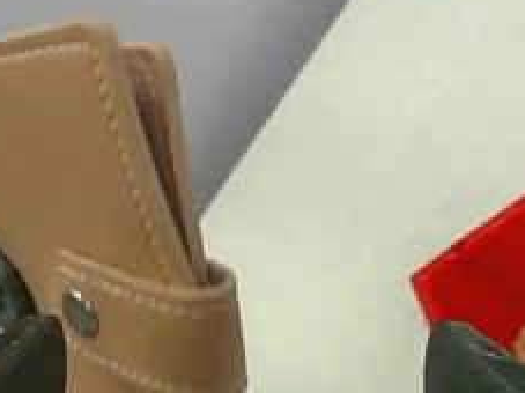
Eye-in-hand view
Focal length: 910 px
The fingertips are 0.352m off the tabletop.
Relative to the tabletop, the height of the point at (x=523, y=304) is 0.020m.
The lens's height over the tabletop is 0.444m.
